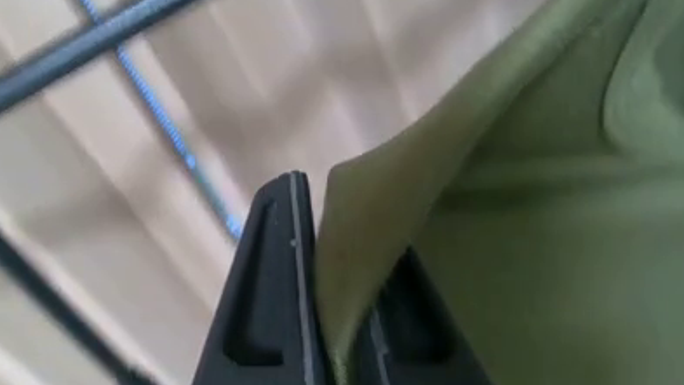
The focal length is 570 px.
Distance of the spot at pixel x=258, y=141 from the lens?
Around 0.692 m.
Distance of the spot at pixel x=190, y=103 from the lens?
Around 0.588 m.
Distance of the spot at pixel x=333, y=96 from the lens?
Around 0.650 m.
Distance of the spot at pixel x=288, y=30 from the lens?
Around 0.601 m.
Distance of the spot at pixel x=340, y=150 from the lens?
Around 0.705 m.
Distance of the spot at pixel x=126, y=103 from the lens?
Around 0.575 m.
